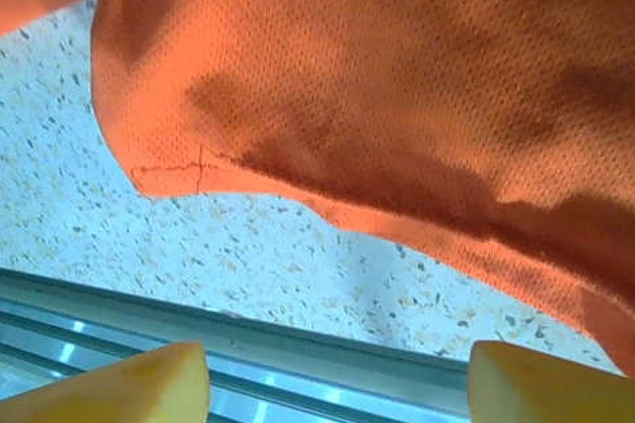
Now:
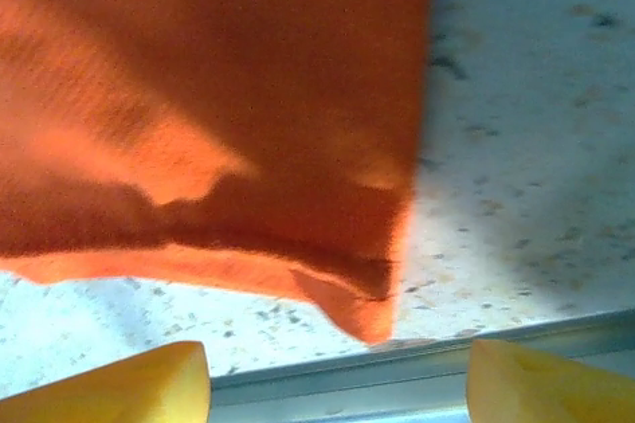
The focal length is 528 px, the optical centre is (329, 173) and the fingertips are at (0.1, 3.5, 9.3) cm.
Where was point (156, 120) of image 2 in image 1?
[553, 139]
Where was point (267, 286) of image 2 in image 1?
[550, 303]
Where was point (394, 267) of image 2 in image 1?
out of view
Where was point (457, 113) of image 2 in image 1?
out of view
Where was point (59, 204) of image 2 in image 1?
[393, 166]
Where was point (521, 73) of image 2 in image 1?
out of view
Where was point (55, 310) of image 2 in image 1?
[302, 245]
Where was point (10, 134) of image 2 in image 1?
[389, 97]
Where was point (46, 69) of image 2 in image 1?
[482, 63]
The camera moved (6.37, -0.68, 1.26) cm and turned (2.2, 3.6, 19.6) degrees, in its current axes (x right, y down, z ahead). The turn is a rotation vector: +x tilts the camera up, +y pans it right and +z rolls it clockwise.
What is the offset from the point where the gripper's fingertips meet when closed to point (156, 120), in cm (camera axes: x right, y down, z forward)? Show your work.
Same point in image 1: (553, 139)
Lens distortion: small
With the camera's turn undone = (553, 139) rotated by (-2.2, -3.6, -19.6) degrees = (494, 94)
Parallax in x = 494 − 156 = 338 px
Pixels from centre = 494 − 329 = 165 px
Depth = (focal length × move right − pixels from centre × move ahead) / parallax = (528 × 6.37 − 165 × 1.26) / 338 = (3363.36 − 207.9) / 338 = 3155.46 / 338 = 9.3 cm
Right of the camera = (x − centre x) × depth / focal length = (156 − 329) × 9.3 / 528 = -3.0 cm
Down from the camera = (y − centre y) × depth / focal length = (120 − 173) × 9.3 / 528 = -0.9 cm
Offset = (right, down, depth) − fingertips = (-3.0, -0.9, 9.3) − (0.1, 3.5, 9.3) = (-3.1, -4.4, 0.0) cm
Would closing now pinch that exact spot? no
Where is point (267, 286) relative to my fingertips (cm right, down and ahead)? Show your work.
Same point in image 1: (550, 303)
Lens distortion: small
With the camera's turn undone = (550, 303) rotated by (-2.2, -3.6, -19.6) degrees = (547, 246)
Parallax in x = 547 − 267 = 280 px
Pixels from centre = 547 − 329 = 218 px
Depth = (focal length × move right − pixels from centre × move ahead) / parallax = (528 × 6.37 − 218 × 1.26) / 280 = (3363.36 − 274.68) / 280 = 3088.68 / 280 = 11.0 cm
Right of the camera = (x − centre x) × depth / focal length = (267 − 329) × 11.0 / 528 = -1.3 cm
Down from the camera = (y − centre y) × depth / focal length = (286 − 173) × 11.0 / 528 = 2.4 cm
Offset = (right, down, depth) − fingertips = (-1.3, 2.4, 11.0) − (0.1, 3.5, 9.3) = (-1.4, -1.1, 1.7) cm
Would closing now pinch that exact spot? no
